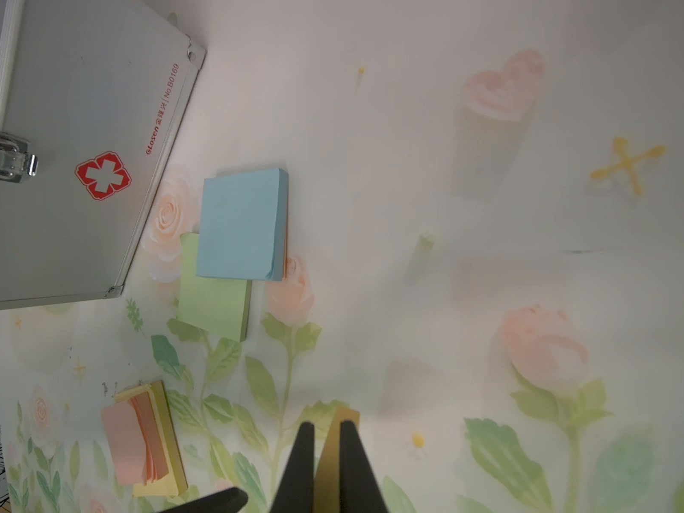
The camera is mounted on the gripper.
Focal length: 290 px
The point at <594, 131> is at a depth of 154 mm.
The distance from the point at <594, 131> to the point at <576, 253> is 57 mm.
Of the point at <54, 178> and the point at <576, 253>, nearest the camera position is the point at <576, 253>.
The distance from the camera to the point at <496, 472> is 169 mm.
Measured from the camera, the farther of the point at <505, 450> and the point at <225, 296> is the point at <225, 296>.
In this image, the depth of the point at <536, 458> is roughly 162 mm.
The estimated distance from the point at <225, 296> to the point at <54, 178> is 149 mm.
